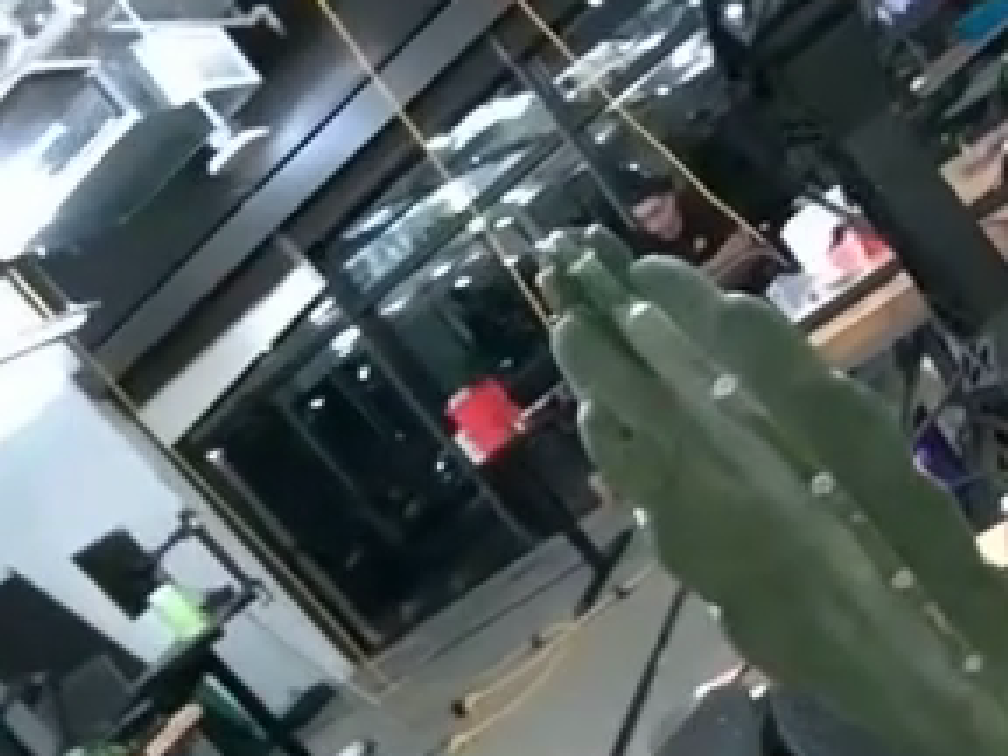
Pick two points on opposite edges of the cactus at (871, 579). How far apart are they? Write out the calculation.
Physical size ≈ 6.4 cm
Edge pixels: (764, 670), (956, 507)
Apparent size = sqrt((956 - 764)^2 + (670 - 507)^2) = 252 px
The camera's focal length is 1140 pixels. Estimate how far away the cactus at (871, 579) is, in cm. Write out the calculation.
Distance = focal length * physical size / apparent size = 1140 * 6.4 / 252 = 29.0 cm
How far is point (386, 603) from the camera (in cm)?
513.0
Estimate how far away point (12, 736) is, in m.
3.425
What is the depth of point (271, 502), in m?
5.087
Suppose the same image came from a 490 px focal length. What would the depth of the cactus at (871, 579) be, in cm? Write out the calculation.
Distance = focal length * physical size / apparent size = 490 * 6.4 / 252 = 12.4 cm
